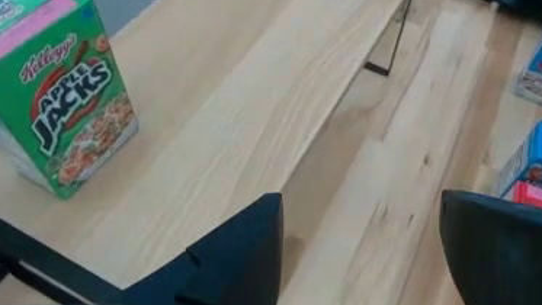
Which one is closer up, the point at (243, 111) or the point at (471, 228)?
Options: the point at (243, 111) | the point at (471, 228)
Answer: the point at (471, 228)
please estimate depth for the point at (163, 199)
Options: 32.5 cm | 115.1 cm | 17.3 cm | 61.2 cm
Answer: 32.5 cm
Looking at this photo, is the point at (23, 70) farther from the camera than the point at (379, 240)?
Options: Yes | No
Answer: No
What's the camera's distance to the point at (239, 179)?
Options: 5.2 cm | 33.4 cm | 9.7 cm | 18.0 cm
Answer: 33.4 cm
